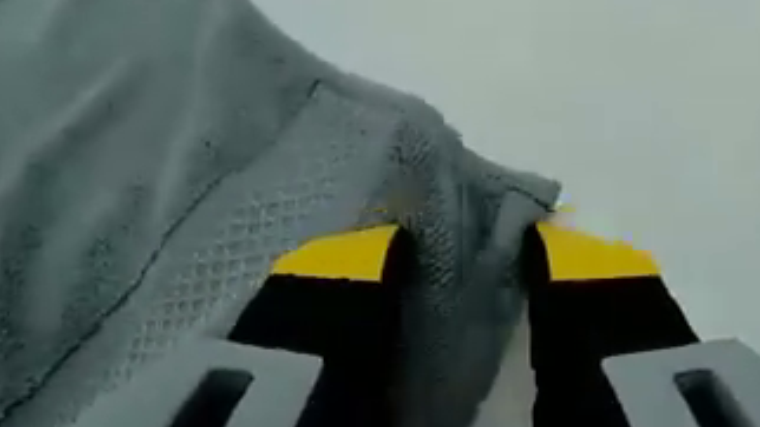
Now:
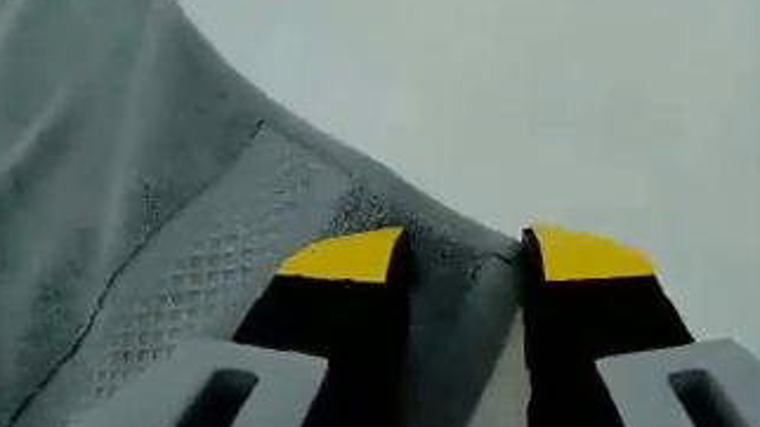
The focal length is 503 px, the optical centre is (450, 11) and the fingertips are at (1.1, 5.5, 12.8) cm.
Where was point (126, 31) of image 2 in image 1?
[184, 3]
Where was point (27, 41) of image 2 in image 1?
[78, 16]
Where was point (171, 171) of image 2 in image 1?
[229, 130]
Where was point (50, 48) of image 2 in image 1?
[104, 21]
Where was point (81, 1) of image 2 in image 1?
out of view
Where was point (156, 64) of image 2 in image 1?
[217, 32]
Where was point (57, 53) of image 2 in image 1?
[112, 25]
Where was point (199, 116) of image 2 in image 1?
[257, 80]
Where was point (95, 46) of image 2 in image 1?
[153, 17]
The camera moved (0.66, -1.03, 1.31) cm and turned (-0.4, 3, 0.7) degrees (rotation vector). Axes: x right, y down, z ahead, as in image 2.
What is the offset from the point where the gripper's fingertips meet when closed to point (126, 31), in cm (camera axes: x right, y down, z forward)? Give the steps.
Match in image 1: (184, 3)
Lens distortion: too large to triangulate
Estimated depth: about 18.1 cm
Right of the camera: about -13.8 cm
Down from the camera: about 0.9 cm
From the fingertips = (right, down, depth) - fingertips = (-13.8, 0.9, 18.1) - (1.1, 5.5, 12.8) = (-14.9, -4.6, 5.3) cm
Would the fingertips close on that exact spot? no
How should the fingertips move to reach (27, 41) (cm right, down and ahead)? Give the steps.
Match in image 1: (78, 16)
Lens distortion: too large to triangulate
Estimated depth: about 17.7 cm
Right of the camera: about -20.4 cm
Down from the camera: about 1.5 cm
From the fingertips = (right, down, depth) - fingertips = (-20.4, 1.5, 17.7) - (1.1, 5.5, 12.8) = (-21.5, -4.0, 4.9) cm
Would the fingertips close on that exact spot? no
